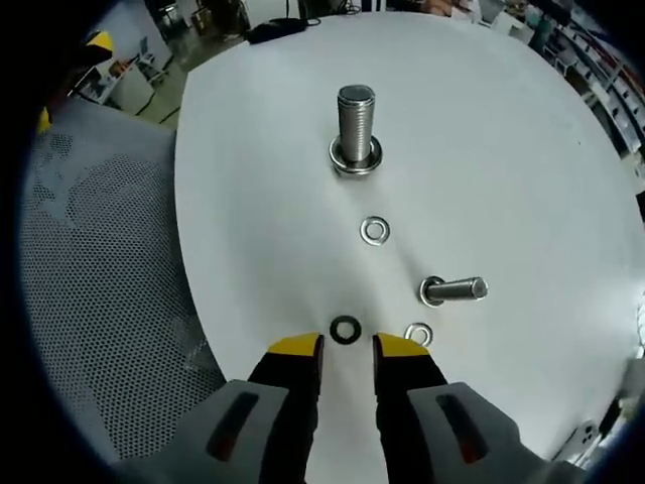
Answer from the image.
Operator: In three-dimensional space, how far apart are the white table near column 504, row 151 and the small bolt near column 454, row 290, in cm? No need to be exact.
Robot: 18 centimeters
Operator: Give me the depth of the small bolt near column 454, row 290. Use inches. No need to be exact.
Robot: 3 inches
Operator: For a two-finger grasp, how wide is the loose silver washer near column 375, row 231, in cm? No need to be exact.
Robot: 2 centimeters
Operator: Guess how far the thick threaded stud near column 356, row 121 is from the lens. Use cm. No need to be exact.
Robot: 10 centimeters
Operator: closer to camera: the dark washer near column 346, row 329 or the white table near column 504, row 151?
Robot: the dark washer
